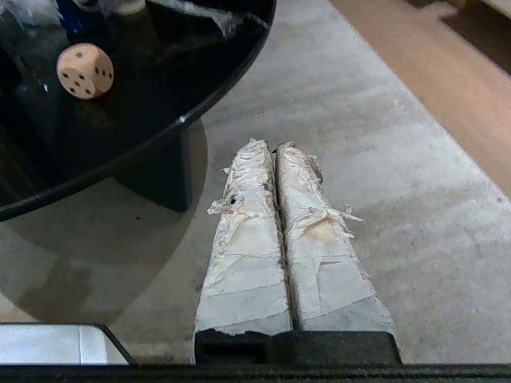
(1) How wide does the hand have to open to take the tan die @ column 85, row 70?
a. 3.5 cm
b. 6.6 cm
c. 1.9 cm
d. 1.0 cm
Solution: b. 6.6 cm
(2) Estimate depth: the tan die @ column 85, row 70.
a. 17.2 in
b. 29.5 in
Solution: a. 17.2 in
